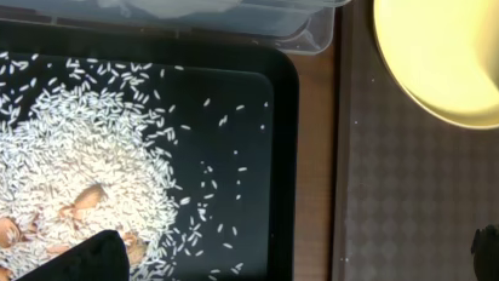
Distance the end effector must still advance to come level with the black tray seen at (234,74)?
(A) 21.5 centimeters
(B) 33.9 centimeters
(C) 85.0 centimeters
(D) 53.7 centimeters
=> (A)
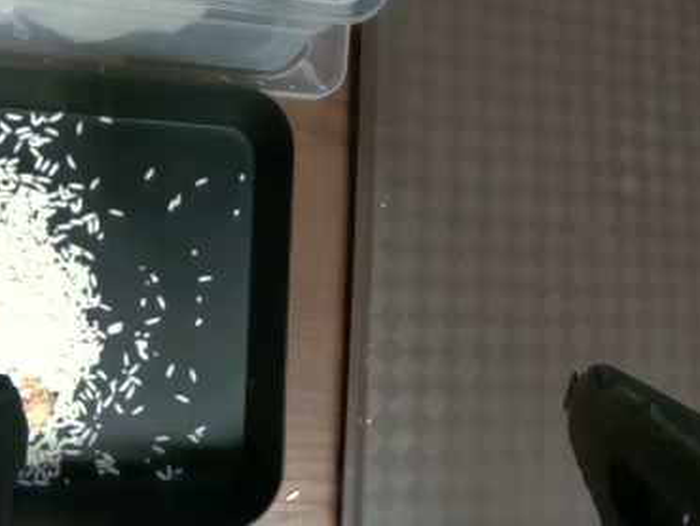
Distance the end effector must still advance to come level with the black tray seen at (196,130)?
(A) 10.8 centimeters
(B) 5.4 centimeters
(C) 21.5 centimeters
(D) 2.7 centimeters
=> (C)
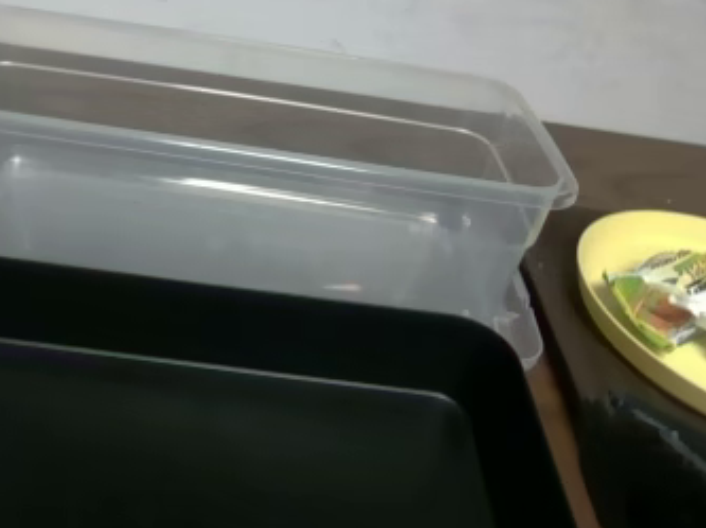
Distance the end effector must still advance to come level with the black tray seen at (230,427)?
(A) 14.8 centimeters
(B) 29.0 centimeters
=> (A)
